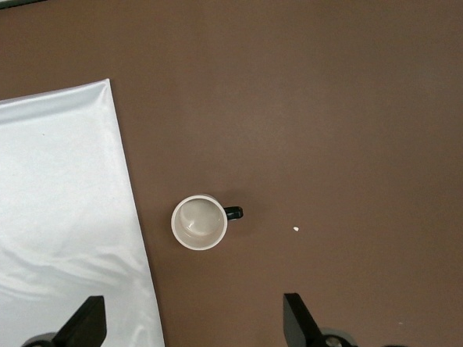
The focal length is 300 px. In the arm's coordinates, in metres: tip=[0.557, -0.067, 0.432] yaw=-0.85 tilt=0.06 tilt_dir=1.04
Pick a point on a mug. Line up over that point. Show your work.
Mug: at (200, 218)
Spot straight below the gripper: (211, 205)
Offset right in the picture ~ -0.023 m
Offset up in the picture ~ -0.024 m
Picture right, in the arm's axes = (cos(yaw), sin(yaw)) = (cos(-0.85), sin(-0.85)) = (0.660, -0.751)
Picture up, in the arm's axes = (-sin(yaw), cos(yaw)) = (0.751, 0.660)
Move = offset right * picture right + offset up * picture up = -0.023 * (0.660, -0.751) + (-0.024) * (0.751, 0.660) = (-0.033, 0.001) m
Target = tip + move = (0.557, -0.067) + (-0.033, 0.001) = (0.524, -0.066) m
Distance to move = sqrt((-0.033)**2 + 0.001**2) = 0.033 m
Lined up before the move (within 0.02 m)? 0.033 >= 0.02, so no
